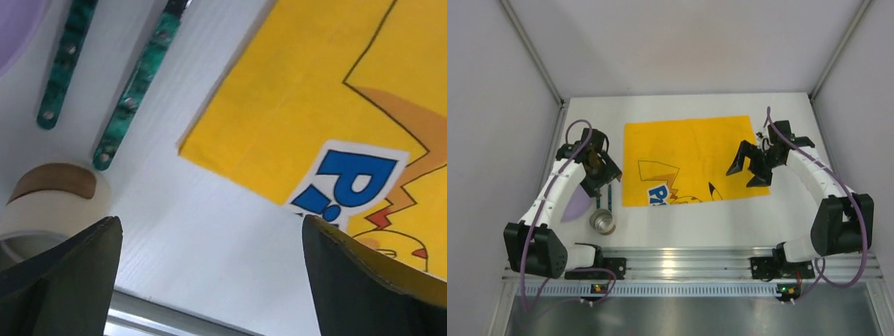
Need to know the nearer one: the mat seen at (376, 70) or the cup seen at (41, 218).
cup
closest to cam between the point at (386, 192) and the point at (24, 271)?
point at (24, 271)
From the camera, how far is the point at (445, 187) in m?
0.325
